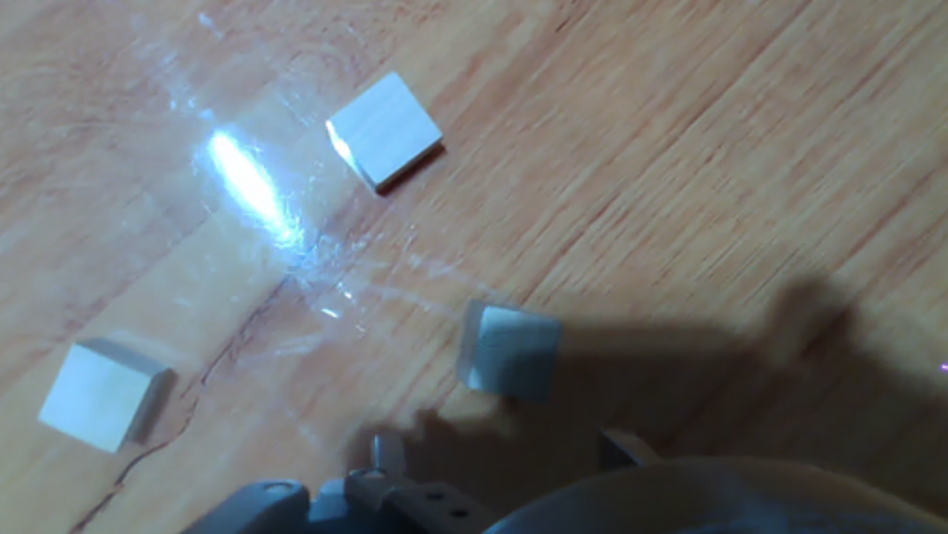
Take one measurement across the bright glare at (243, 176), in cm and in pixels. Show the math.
Real span ≈ 5.1 cm
Edges: (209, 141), (301, 236)
Apparent span = √((301 - 209)² + (236 - 141)²) = 132 px
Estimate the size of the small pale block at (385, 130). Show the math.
Real span ≈ 3.2 cm
Edges: (347, 160), (420, 104)
Apparent span = √((420 - 347)² + (160 - 104)²) = 92 px
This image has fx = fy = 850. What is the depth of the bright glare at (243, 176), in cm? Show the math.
Distance = focal length · real span / apparent span = 850 · 5.1 / 132 = 32.8 cm
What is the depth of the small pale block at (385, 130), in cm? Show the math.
Distance = focal length · real span / apparent span = 850 · 3.2 / 92 = 29.6 cm
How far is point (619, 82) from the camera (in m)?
0.330
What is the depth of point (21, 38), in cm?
32.8
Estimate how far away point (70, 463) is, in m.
0.329
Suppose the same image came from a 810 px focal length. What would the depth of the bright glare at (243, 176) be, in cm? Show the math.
Distance = focal length · real span / apparent span = 810 · 5.1 / 132 = 31.3 cm
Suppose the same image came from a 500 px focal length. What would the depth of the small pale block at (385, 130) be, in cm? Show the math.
Distance = focal length · real span / apparent span = 500 · 3.2 / 92 = 17.4 cm
